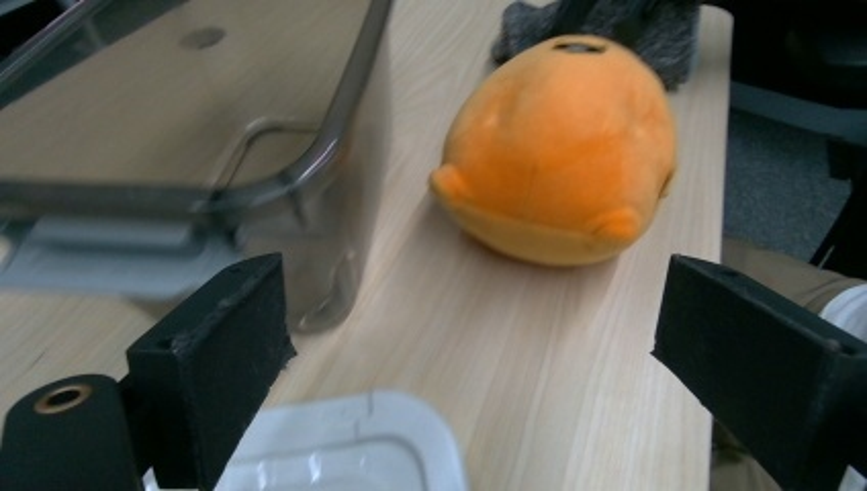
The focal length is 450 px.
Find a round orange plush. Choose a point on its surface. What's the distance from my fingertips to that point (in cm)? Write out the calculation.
Where the fingertips would meet: at (471, 275), depth ≈ 11.4 cm
Round orange plush: at (563, 144), depth ≈ 20.9 cm
Forward = object depth − fingertip depth = 20.9 − 11.4 = 9.5 cm
Right of the fingertips ≈ 5.2 cm
Down from the fingertips ≈ -5.5 cm
Distance = √(forward² + right² + down²) = √(9.5² + 5.2² + (-5.5)²) = 12.1 cm
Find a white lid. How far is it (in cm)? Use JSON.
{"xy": [348, 451], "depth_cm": 20.6}
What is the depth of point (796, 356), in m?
0.067
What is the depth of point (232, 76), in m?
0.425
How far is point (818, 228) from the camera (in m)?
1.110
